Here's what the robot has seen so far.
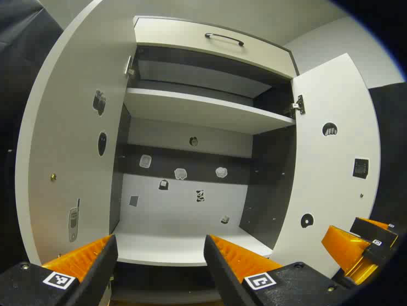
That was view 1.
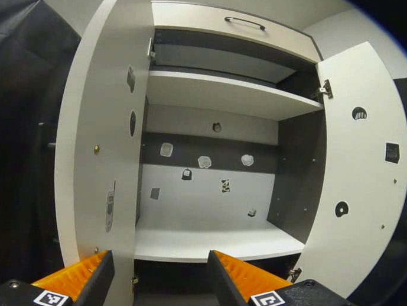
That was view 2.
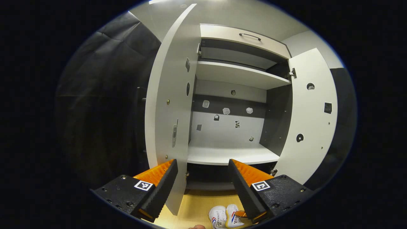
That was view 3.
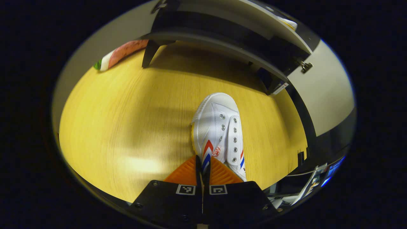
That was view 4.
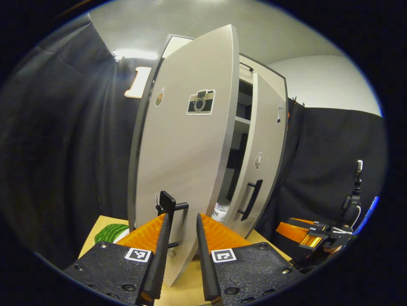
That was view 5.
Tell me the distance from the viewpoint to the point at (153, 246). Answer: Roughly 70 mm
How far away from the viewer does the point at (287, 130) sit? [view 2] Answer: Roughly 657 mm
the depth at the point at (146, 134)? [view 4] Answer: Roughly 147 mm
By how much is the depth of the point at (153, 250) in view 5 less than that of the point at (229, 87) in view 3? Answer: 581 mm
